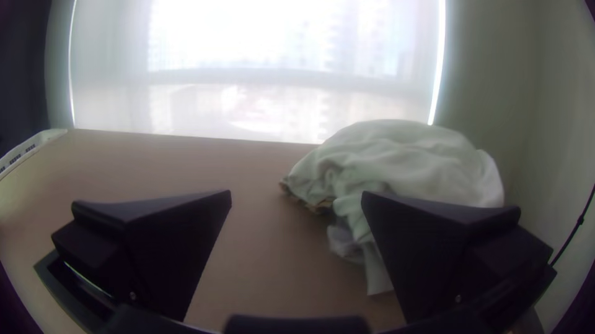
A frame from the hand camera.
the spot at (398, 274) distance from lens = 0.067 m
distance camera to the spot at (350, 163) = 0.217 m
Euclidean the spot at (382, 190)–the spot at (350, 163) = 0.046 m
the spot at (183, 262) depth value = 0.061 m
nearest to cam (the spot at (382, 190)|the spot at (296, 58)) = The spot at (382, 190)
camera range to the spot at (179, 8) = 0.622 m
